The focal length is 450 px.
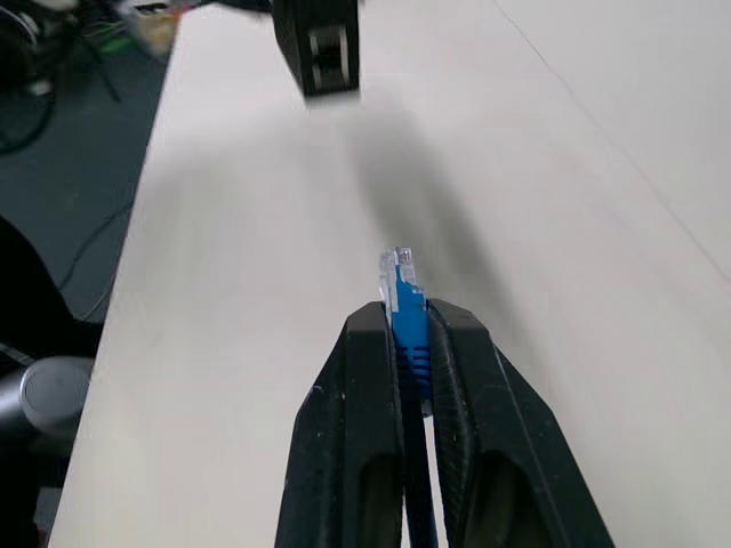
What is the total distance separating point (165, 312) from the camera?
0.996 ft

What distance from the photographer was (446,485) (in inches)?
2.68

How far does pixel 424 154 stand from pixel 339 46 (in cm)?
20.8

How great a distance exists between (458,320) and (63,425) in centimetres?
46.0

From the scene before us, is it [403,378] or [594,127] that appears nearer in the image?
[403,378]

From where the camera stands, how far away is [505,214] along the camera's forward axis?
11.85 inches

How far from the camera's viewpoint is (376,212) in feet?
1.054

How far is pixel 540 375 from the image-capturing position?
9.21 inches

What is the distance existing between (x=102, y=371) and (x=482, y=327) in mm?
281

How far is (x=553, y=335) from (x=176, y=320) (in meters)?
0.233

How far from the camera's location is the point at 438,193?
0.322 meters

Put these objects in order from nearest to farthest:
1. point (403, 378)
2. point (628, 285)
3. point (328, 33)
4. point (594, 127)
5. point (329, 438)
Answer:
point (329, 438)
point (403, 378)
point (328, 33)
point (628, 285)
point (594, 127)

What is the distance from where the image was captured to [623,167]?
30.7cm

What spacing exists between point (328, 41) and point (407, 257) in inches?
3.49

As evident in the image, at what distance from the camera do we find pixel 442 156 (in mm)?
342

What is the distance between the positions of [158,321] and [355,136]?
0.207m

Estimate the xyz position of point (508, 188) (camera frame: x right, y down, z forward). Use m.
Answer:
(0.104, -0.058, 0.313)

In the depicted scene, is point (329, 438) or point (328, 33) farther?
point (328, 33)

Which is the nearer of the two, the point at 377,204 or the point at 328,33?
the point at 328,33

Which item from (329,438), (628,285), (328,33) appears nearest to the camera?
(329,438)

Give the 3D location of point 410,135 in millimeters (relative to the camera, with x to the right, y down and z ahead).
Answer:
(41, -110, 362)

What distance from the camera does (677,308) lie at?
243 millimetres

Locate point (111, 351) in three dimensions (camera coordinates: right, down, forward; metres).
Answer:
(-0.161, 0.051, 0.292)
